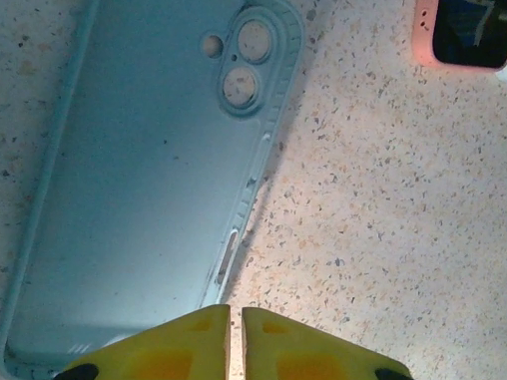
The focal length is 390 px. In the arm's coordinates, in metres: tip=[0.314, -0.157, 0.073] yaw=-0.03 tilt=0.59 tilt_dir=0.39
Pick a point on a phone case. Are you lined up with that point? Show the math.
Phone case: pixel (183, 68)
Where the gripper would land: (149, 242)
Offset right in the image ≈ 0.015 m
Offset up in the image ≈ 0.062 m
Image right, in the arm's axes = (cos(yaw), sin(yaw)) = (cos(-0.03), sin(-0.03)) = (1.000, -0.030)
Image up, in the arm's axes = (-sin(yaw), cos(yaw)) = (0.030, 1.000)
Move = offset right × image right + offset up × image up = 0.015 × (1.000, -0.030) + 0.062 × (0.030, 1.000) = (0.017, 0.062) m
New position = tip + move = (0.314, -0.157) + (0.017, 0.062) = (0.331, -0.095) m
Length of the move = √(0.017² + 0.062²) = 0.064 m
Lined up (within 0.02 m)? 0.064 ≥ 0.02, so no
